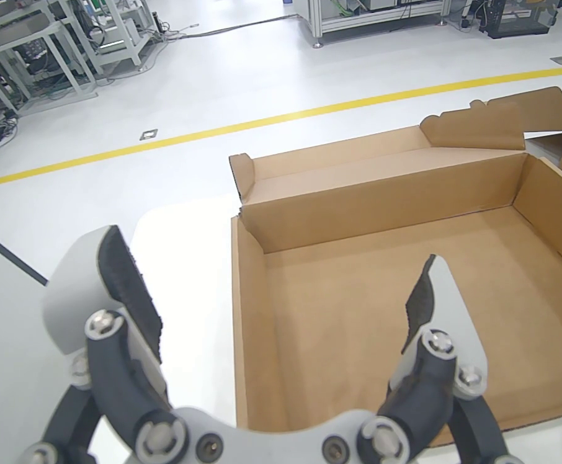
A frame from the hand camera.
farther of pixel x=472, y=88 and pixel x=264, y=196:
Pixel x=472, y=88
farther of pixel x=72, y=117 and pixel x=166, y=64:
Pixel x=166, y=64
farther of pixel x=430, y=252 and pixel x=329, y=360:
Pixel x=430, y=252
